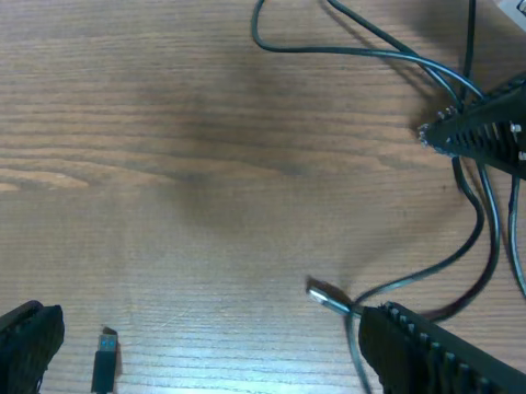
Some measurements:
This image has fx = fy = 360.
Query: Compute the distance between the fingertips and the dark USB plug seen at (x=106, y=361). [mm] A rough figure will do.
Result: about 200mm
